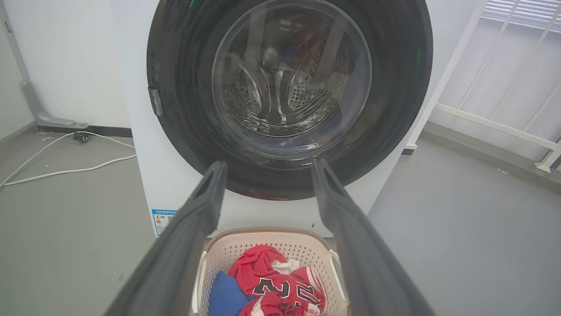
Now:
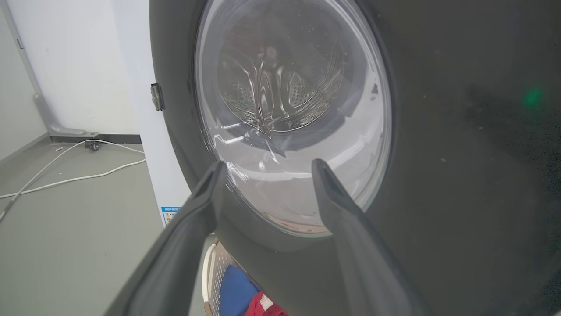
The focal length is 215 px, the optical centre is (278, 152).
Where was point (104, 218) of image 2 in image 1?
[92, 215]
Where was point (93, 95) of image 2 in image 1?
[84, 85]
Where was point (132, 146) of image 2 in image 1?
[123, 140]
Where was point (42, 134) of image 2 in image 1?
[29, 123]
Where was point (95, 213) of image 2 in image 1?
[82, 210]
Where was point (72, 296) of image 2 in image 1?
[55, 297]
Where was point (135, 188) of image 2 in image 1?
[125, 185]
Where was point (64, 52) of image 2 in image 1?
[55, 39]
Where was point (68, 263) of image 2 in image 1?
[52, 262]
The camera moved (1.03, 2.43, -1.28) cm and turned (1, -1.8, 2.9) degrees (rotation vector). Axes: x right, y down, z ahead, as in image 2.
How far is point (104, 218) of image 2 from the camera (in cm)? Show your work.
In image 1: (92, 215)
Lens distortion: too large to triangulate
Estimated depth ≈ 68.2 cm
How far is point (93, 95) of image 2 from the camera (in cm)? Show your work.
In image 1: (84, 85)
Lens distortion: too large to triangulate
Estimated depth ≈ 92.5 cm
